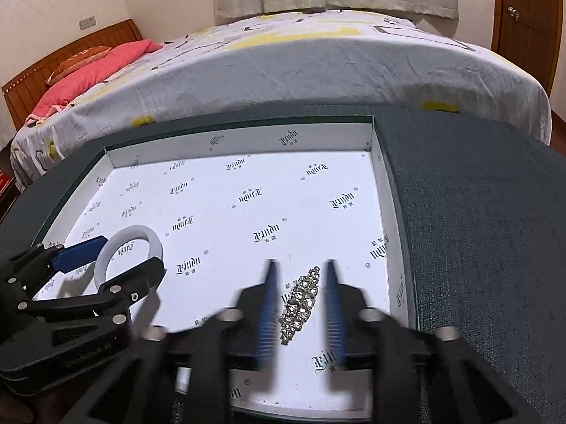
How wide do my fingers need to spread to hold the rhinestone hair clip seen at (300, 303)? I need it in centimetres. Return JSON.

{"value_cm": 1.4}

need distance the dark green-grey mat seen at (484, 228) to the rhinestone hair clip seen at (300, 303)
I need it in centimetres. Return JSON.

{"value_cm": 14.7}

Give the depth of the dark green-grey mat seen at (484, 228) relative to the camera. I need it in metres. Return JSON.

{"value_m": 0.154}

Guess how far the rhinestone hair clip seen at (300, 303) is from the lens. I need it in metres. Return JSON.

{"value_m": 0.130}

